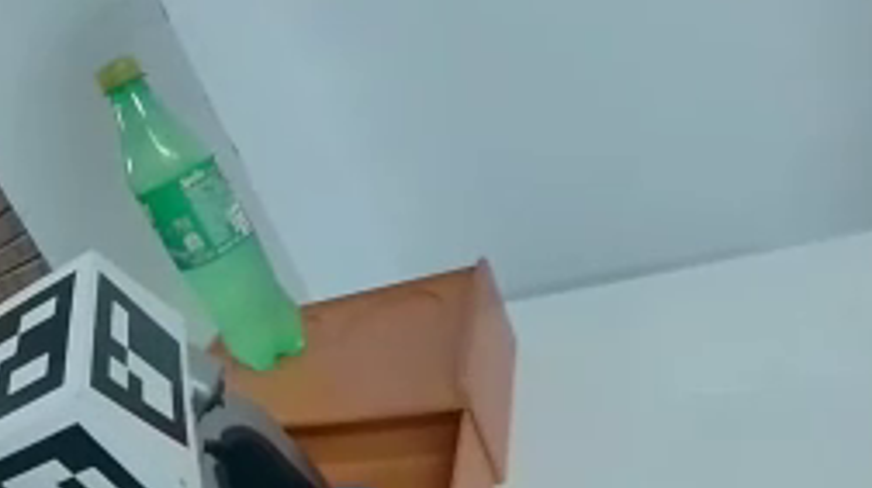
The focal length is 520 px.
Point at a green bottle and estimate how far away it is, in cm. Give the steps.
Location: (198, 216)
Endpoints: (107, 67), (282, 358)
Size in pixels = √((282 - 107)² + (358 - 67)²) = 340 px
Actual size ≈ 23.6 cm
Distance = focal length × actual size / size in pixels = 520 × 23.6 / 340 = 36.1 cm
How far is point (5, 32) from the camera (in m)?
0.479
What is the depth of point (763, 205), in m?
0.498
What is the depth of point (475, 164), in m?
0.591
